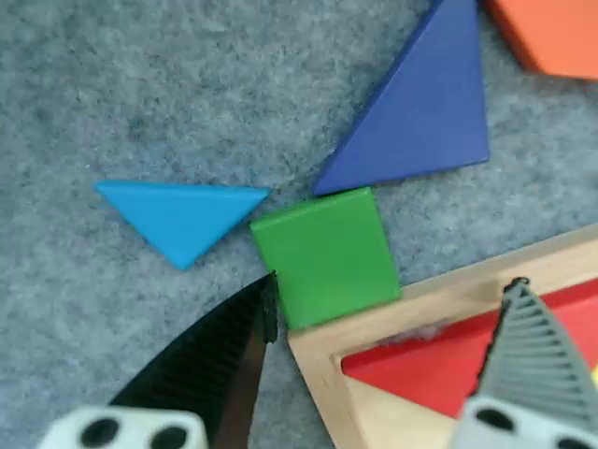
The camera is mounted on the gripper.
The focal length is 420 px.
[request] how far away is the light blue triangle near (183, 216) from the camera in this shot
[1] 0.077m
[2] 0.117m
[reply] [2]
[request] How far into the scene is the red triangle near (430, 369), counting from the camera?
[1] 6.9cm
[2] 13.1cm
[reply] [2]
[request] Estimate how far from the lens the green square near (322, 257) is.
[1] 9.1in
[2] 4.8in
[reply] [2]
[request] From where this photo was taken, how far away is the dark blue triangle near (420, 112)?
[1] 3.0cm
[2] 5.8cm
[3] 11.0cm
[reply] [3]
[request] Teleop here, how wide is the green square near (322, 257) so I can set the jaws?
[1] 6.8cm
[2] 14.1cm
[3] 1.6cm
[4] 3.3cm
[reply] [4]
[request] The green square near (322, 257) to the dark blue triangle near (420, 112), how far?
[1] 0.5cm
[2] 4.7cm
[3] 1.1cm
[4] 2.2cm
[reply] [2]
